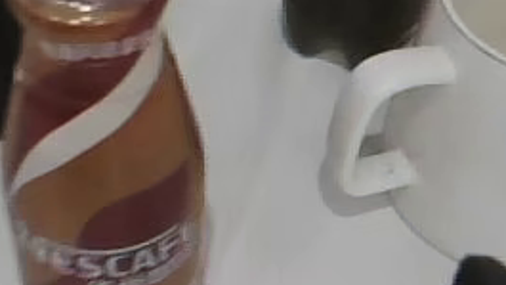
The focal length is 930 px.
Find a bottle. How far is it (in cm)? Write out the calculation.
Location: (102, 146)
Endpoints: (10, 102), (188, 98)
Size in pixels = sqrt((188 - 10)**2 + (102 - 98)**2) = 178 px
True size ~ 4.4 cm
Depth = focal length * true size / size in pixels = 930 * 4.4 / 178 = 23.0 cm
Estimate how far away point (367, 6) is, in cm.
36.0
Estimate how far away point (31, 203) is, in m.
0.24
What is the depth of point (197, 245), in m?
0.27
